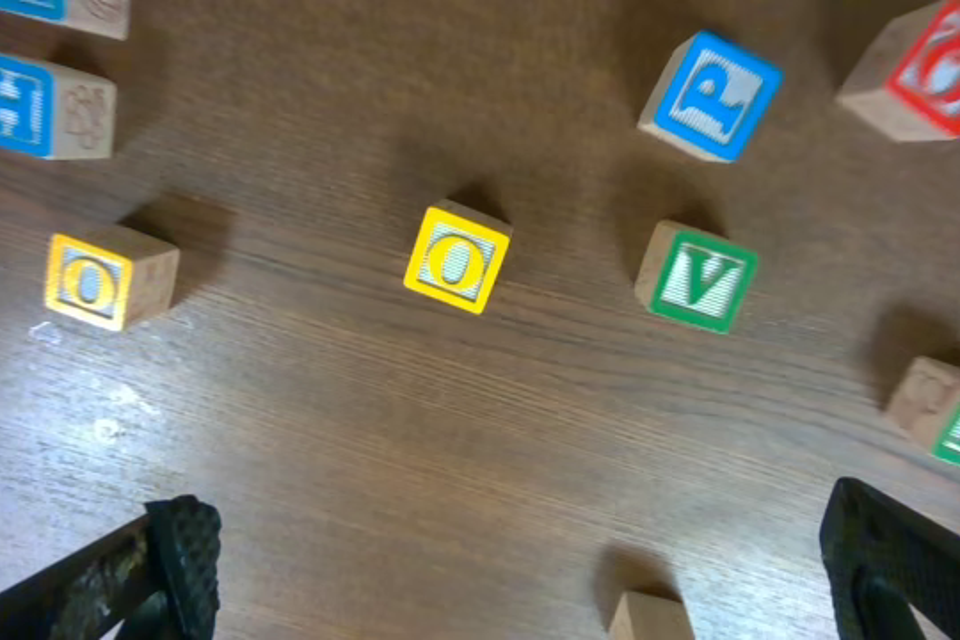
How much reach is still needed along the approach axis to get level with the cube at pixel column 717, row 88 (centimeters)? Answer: 12.4
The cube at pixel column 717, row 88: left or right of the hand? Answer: right
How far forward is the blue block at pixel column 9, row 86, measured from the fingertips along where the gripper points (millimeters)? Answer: 139
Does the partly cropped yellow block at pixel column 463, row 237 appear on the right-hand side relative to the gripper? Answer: no
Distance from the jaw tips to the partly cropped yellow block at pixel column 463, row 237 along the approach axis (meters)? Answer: 0.121
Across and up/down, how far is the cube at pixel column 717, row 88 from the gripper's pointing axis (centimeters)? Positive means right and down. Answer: (6.8, -5.8)
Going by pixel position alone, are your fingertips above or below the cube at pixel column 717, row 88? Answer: below
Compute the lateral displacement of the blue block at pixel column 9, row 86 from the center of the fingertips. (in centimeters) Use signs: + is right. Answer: -16.7
